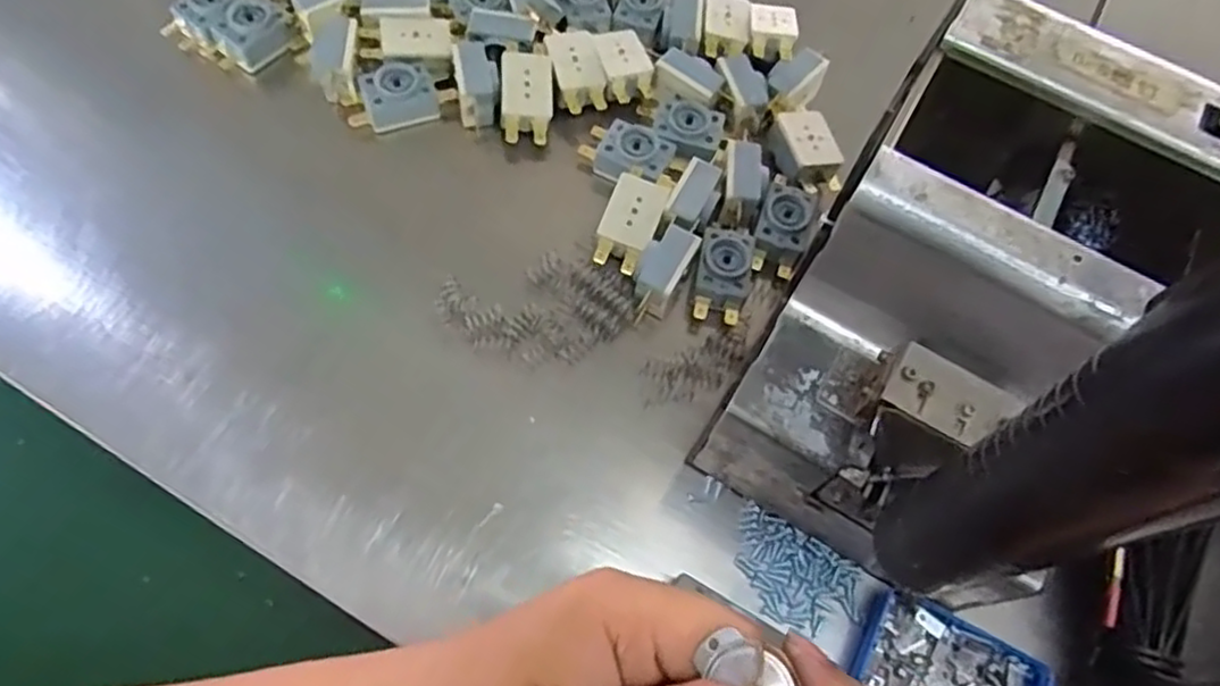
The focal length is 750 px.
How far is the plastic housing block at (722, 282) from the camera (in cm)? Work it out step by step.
Endpoints: (741, 231), (725, 324)
Actual size ≈ 4.7 cm
Apparent size = √((741 − 725)² + (324 − 231)²) = 94 px
Depth = focal length × actual size ÷ apparent size = 750 × 4.7 ÷ 94 = 37.5 cm
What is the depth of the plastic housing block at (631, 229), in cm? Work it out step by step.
Endpoints: (639, 176), (602, 265)
Actual size ≈ 4.8 cm
Apparent size = √((639 − 602)² + (265 − 176)²) = 96 px
Depth = focal length × actual size ÷ apparent size = 750 × 4.8 ÷ 96 = 37.5 cm
